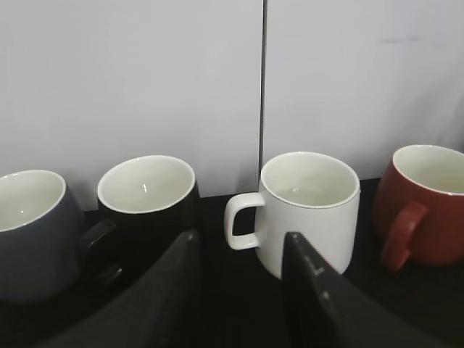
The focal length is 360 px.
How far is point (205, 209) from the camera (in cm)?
38.1
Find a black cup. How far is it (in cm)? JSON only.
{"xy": [148, 190], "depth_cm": 33.9}
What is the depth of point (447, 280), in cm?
29.5
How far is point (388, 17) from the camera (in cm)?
32.8
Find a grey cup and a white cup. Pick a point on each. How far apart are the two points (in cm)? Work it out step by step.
Grey cup: at (32, 231), depth ≈ 26.2 cm
White cup: at (308, 211), depth ≈ 26.3 cm
Gap across the image ≈ 20.2 cm
Depth gap = 26.3 - 26.2 = 0.1 cm
Straight-line distance = √(gap across the image² + depth gap²) = √(20.2² + 0.1²) = 20.2 cm
